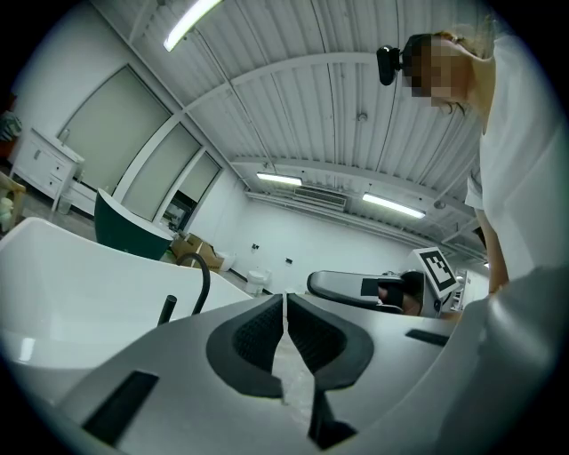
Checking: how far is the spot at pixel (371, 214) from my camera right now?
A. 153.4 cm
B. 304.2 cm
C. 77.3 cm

B.

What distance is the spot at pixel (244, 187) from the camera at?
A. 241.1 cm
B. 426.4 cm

B.

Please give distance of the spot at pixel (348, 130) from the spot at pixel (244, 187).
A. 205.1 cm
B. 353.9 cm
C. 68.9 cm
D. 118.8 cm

B.

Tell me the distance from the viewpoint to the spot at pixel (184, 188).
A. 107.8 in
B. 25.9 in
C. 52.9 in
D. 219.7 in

A.

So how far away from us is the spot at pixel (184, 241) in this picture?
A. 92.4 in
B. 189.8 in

A.

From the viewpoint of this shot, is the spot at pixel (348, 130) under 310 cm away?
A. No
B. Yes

B.

